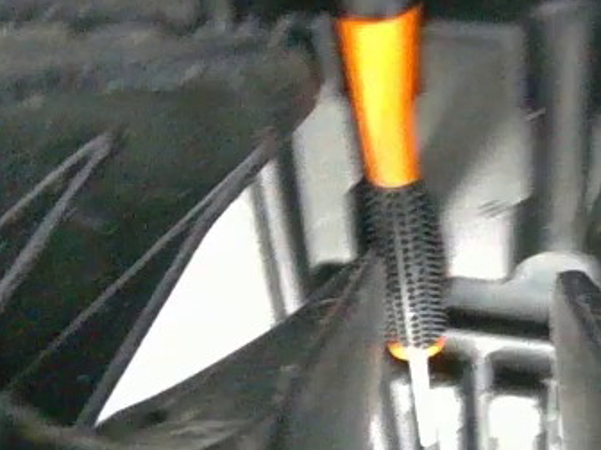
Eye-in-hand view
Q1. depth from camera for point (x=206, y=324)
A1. about 234 mm

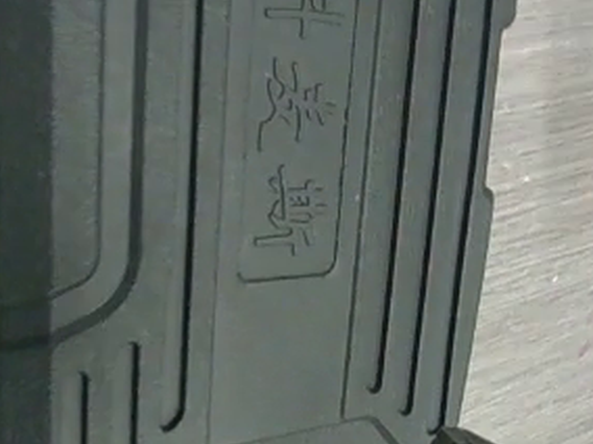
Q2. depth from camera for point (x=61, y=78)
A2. about 171 mm

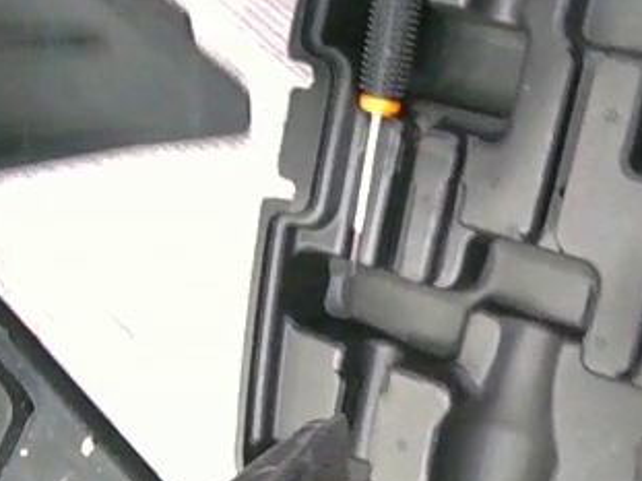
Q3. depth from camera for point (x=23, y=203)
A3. about 401 mm

